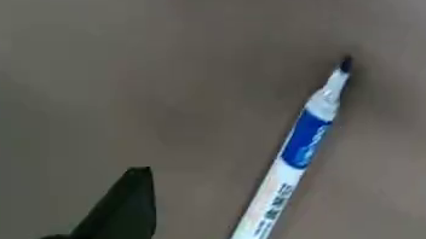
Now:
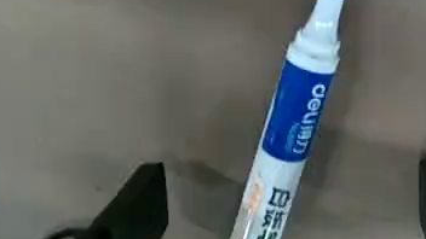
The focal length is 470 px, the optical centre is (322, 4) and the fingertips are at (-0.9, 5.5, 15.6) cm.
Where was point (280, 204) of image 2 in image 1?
[284, 193]
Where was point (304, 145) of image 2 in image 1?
[307, 160]
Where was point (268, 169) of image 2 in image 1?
[281, 171]
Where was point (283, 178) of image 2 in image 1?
[290, 177]
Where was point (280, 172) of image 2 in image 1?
[288, 173]
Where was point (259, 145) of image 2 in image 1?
[278, 155]
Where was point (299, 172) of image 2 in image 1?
[300, 175]
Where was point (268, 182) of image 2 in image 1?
[279, 179]
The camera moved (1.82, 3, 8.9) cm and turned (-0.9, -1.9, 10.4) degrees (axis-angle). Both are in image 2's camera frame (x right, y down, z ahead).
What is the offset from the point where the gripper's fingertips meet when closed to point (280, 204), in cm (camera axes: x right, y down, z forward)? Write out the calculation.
Same point in image 1: (284, 193)
Lens distortion: small
Corrected for the turn = (284, 193) rotated by (0.9, 1.9, -10.4) degrees = (334, 187)
Parallax in x = 334 - 280 = 54 px
Pixels from centre = 334 - 322 = 12 px
Depth = (focal length * move right - pixels from centre * move ahead) / parallax = (470 * 1.82 - 12 * 8.9) / 54 = (855.4 - 106.8) / 54 = 748.6 / 54 = 13.9 cm
Right of the camera = (x - centre x) * depth / focal length = (280 - 322) * 13.9 / 470 = -1.2 cm
Down from the camera = (y - centre y) * depth / focal length = (204 - 4) * 13.9 / 470 = 5.9 cm
From the fingertips = (right, down, depth) - fingertips = (-1.2, 5.9, 13.9) - (-0.9, 5.5, 15.6) = (-0.3, 0.4, -1.7) cm
Is that point where the fingertips would close? yes
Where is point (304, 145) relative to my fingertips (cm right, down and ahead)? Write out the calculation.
Same point in image 1: (307, 160)
Lens distortion: small
Corrected for the turn = (307, 160) rotated by (0.9, 1.9, -10.4) degrees = (350, 151)
Parallax in x = 350 - 304 = 46 px
Pixels from centre = 350 - 322 = 28 px
Depth = (focal length * move right - pixels from centre * move ahead) / parallax = (470 * 1.82 - 28 * 8.9) / 46 = (855.4 - 249.2) / 46 = 606.2 / 46 = 13.2 cm
Right of the camera = (x - centre x) * depth / focal length = (304 - 322) * 13.2 / 470 = -0.5 cm
Down from the camera = (y - centre y) * depth / focal length = (145 - 4) * 13.2 / 470 = 4.0 cm
From the fingertips = (right, down, depth) - fingertips = (-0.5, 4.0, 13.2) - (-0.9, 5.5, 15.6) = (0.4, -1.5, -2.4) cm
Is that point where the fingertips would close? maybe
